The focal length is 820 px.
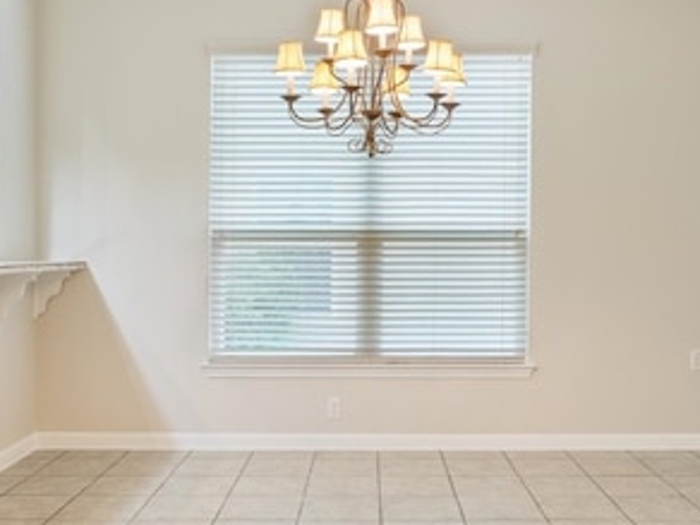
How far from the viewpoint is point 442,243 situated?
4.75 meters

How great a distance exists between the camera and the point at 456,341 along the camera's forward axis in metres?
4.74

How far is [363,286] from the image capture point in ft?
15.6

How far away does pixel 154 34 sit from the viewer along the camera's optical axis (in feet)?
15.7

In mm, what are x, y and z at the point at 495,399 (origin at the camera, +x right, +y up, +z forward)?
(847, -797, 4716)

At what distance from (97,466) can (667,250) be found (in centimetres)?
342

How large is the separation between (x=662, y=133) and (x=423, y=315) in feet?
5.68

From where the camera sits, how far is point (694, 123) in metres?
4.65

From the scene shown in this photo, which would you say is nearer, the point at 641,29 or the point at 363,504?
the point at 363,504

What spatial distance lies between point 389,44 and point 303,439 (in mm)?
2541

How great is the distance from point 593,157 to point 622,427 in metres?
1.58

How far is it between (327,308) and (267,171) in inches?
34.2

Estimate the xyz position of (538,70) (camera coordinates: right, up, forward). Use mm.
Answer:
(1085, 1100, 4687)

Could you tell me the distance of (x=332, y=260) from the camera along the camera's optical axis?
4783mm

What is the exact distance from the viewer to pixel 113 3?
4811 mm

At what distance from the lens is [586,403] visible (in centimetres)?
470

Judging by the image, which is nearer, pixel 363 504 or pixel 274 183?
pixel 363 504

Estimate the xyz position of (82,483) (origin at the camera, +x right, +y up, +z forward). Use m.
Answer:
(-1.34, -1.11, 4.13)

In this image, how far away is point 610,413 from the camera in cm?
469

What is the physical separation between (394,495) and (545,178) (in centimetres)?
200

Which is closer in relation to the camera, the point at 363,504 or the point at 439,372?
the point at 363,504
